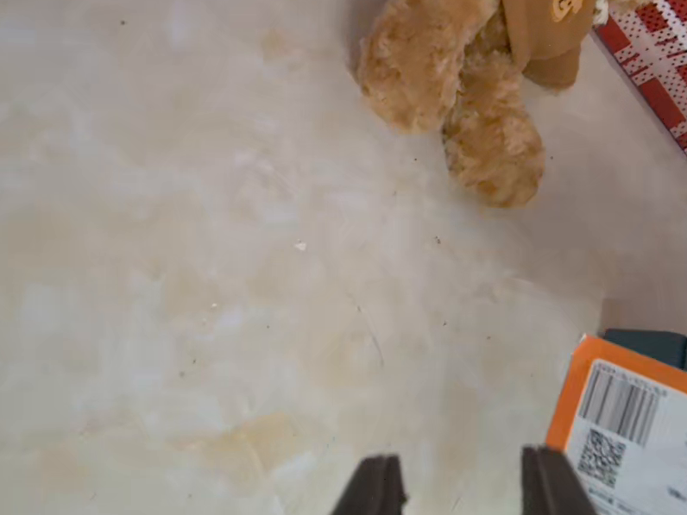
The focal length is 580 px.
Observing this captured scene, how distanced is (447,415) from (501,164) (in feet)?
0.522

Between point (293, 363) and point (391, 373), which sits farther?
point (391, 373)

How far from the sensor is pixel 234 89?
13.03 inches

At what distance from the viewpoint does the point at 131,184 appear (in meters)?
0.308

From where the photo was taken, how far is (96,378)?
0.302 meters

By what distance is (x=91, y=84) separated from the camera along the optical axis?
29.9cm

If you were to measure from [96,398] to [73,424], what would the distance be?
0.012m

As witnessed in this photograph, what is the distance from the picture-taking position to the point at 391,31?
317mm

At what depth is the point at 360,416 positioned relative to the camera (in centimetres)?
36.5

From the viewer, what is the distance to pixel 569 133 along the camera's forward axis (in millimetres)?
469

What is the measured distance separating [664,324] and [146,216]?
0.472 metres

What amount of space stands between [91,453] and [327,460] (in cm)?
11.9

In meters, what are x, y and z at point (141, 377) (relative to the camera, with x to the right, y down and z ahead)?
(-0.091, 0.049, 0.310)

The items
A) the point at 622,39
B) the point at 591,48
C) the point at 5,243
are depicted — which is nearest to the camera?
the point at 5,243

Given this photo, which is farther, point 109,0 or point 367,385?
point 367,385

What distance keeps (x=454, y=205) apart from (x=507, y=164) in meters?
0.052

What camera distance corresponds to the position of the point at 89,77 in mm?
298

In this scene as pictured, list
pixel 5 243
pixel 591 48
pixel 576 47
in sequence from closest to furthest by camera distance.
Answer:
pixel 5 243 → pixel 576 47 → pixel 591 48

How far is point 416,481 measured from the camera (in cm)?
38.4

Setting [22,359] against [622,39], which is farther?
[622,39]

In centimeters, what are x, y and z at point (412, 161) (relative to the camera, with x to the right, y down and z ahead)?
(4.8, -6.2, 38.8)

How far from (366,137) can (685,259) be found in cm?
40.2

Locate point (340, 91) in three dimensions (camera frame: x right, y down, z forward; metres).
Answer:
(-0.001, -0.099, 0.363)
